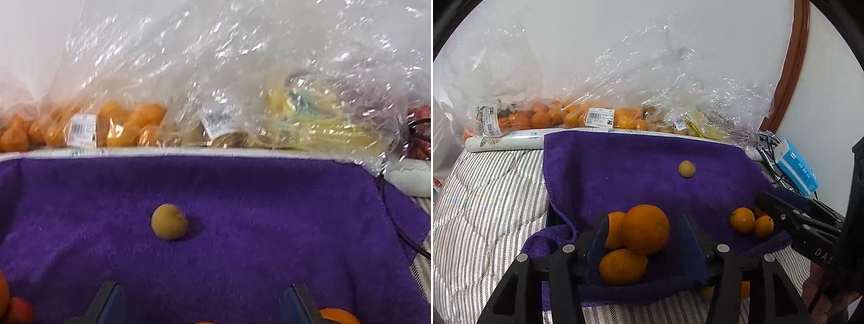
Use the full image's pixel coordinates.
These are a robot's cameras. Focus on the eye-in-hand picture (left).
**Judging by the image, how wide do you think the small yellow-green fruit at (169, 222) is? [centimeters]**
Around 2.8 cm, I'd say.

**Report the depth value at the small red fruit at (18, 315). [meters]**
Close to 0.173 m.

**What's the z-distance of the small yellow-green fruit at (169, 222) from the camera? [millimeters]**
The depth is 232 mm.

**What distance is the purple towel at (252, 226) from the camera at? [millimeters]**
Estimated at 240 mm.

